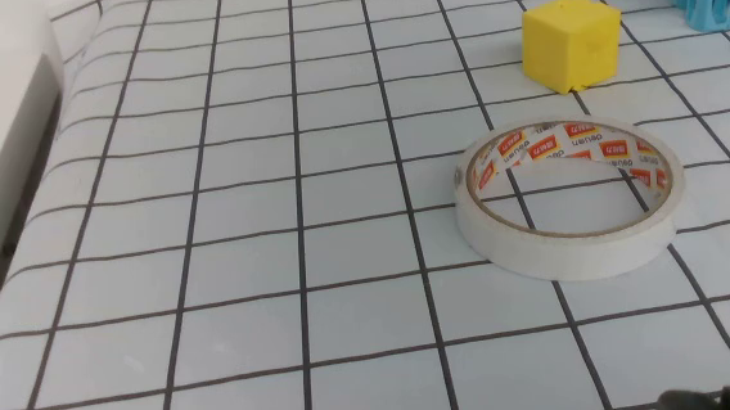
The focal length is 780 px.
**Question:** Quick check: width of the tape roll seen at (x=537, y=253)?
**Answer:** 88 millimetres.

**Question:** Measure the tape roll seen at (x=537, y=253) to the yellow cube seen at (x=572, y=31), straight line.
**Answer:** 145 millimetres.

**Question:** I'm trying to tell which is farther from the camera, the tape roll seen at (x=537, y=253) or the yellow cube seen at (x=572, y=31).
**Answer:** The yellow cube.

